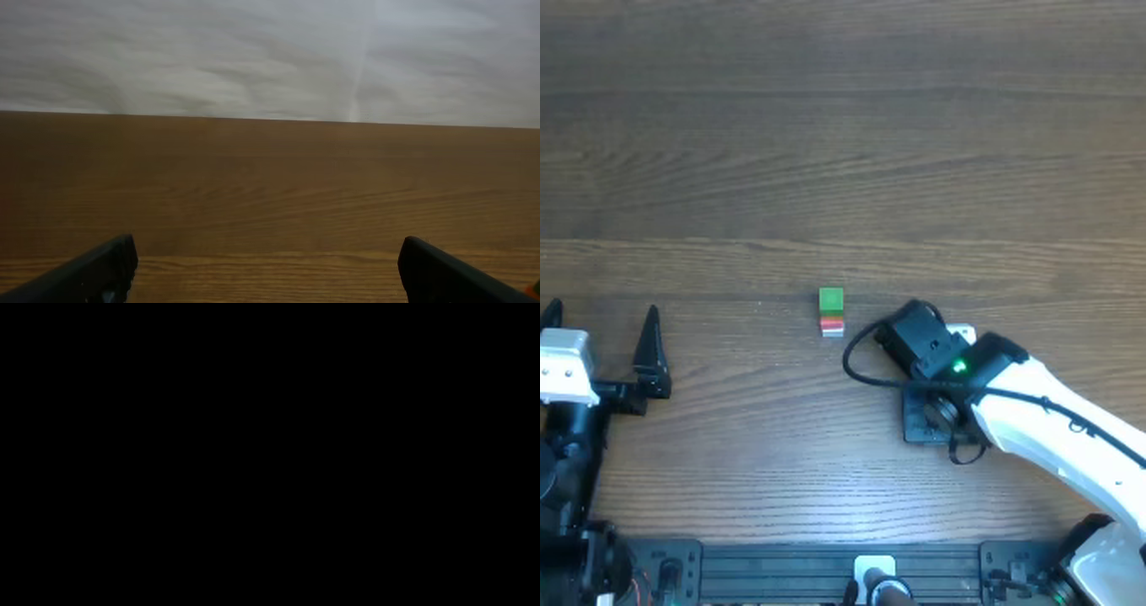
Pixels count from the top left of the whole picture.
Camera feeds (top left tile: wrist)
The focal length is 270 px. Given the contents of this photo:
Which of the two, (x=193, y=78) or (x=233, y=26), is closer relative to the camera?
(x=233, y=26)

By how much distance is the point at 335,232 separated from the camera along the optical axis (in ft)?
1.133

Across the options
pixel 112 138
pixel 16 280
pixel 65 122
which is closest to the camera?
pixel 16 280

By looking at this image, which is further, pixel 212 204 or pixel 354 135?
pixel 354 135

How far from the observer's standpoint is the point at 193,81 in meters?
0.585

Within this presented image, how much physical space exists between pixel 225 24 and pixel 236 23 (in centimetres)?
2.3

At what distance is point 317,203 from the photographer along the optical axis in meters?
0.393

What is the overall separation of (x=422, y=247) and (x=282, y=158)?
408 mm

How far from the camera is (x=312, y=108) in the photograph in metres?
0.639

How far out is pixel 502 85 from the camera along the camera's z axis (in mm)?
641

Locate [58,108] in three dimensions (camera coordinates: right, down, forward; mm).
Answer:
(-446, -95, 584)

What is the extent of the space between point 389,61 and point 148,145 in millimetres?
529

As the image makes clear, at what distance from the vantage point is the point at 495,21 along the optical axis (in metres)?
0.568

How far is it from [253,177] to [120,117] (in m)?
0.351

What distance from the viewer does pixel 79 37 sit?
0.519 metres

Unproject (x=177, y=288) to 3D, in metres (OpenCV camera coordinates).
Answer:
(-0.085, 0.134, 0.265)

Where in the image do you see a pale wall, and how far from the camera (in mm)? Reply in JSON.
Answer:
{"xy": [270, 50], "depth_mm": 567}

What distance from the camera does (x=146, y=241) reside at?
0.312 metres
